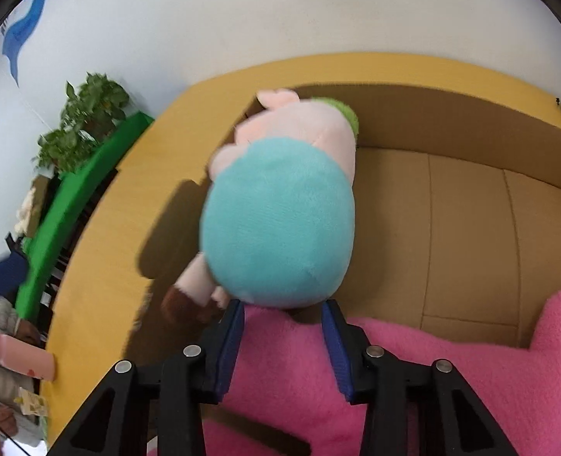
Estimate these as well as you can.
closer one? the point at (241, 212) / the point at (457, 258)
The point at (241, 212)
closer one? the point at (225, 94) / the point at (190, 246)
The point at (190, 246)
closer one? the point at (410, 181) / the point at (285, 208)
The point at (285, 208)
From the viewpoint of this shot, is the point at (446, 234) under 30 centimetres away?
Yes
